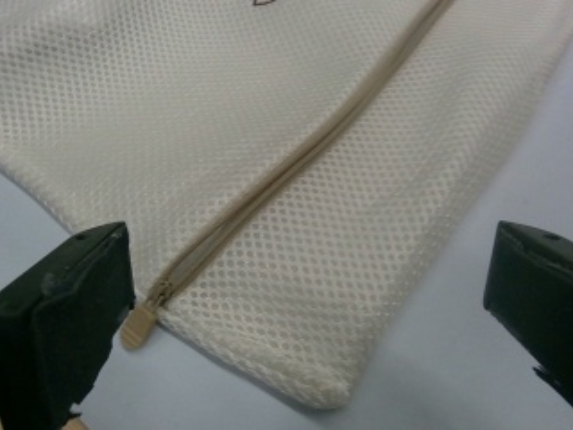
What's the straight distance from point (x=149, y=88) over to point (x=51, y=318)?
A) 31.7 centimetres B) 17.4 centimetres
B) 17.4 centimetres
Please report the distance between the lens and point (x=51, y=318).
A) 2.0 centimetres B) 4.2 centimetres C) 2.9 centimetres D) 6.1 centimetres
D) 6.1 centimetres
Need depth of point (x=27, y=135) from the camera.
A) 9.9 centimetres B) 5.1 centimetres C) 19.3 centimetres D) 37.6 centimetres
C) 19.3 centimetres
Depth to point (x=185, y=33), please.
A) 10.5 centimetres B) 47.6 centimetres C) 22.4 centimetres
C) 22.4 centimetres
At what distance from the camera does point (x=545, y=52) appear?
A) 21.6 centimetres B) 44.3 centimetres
A) 21.6 centimetres
